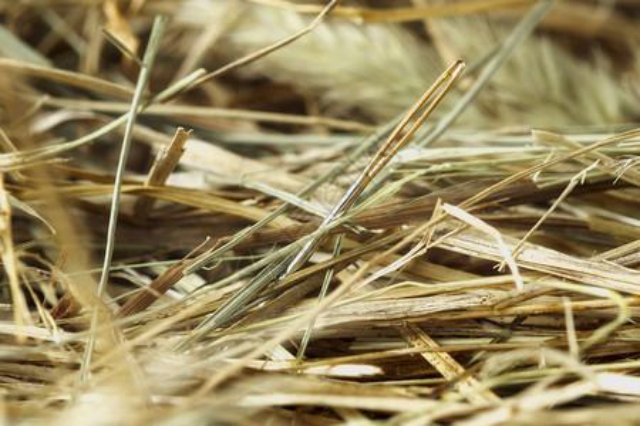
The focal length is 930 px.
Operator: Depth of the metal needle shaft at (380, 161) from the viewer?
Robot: It's about 0.121 meters away.
